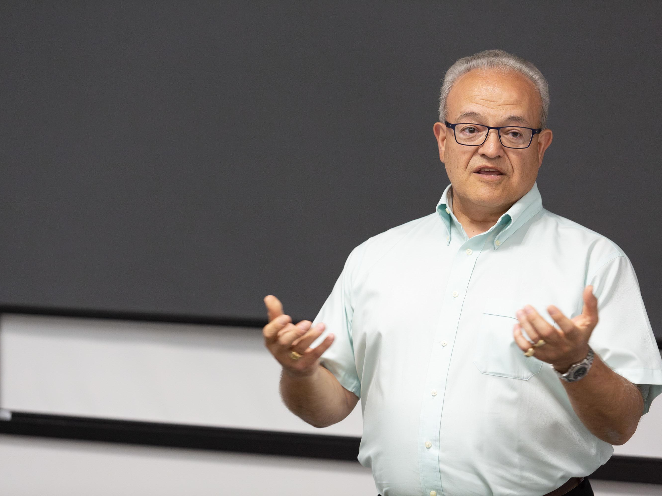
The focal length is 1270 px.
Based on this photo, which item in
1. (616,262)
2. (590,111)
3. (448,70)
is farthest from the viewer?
(590,111)

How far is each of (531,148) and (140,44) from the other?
243cm

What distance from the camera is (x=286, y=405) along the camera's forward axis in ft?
9.21

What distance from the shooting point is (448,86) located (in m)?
2.91

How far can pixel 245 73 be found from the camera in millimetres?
4654

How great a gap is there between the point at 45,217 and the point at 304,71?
1174mm

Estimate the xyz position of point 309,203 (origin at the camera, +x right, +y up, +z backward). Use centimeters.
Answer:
(-8, 16, -459)

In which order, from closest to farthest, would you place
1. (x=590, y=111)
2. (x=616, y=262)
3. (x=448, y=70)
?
(x=616, y=262), (x=448, y=70), (x=590, y=111)

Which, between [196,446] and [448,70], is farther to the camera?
[196,446]

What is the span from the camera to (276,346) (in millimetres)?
2355

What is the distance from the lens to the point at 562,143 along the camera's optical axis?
4287 mm

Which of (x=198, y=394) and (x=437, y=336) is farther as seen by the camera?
(x=198, y=394)

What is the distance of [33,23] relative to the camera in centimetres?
491

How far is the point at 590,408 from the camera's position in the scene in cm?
219

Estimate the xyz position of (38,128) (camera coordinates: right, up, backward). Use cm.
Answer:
(-113, 46, -491)

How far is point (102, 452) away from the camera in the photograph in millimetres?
4958

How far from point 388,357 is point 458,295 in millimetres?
210

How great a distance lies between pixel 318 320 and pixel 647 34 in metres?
1.76

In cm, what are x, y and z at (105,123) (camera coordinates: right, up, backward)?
(-86, 47, -482)

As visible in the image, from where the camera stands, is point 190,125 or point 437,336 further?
point 190,125

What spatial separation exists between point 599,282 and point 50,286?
2.93 m

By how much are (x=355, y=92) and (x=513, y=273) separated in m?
2.04

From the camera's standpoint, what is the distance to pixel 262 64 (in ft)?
15.2
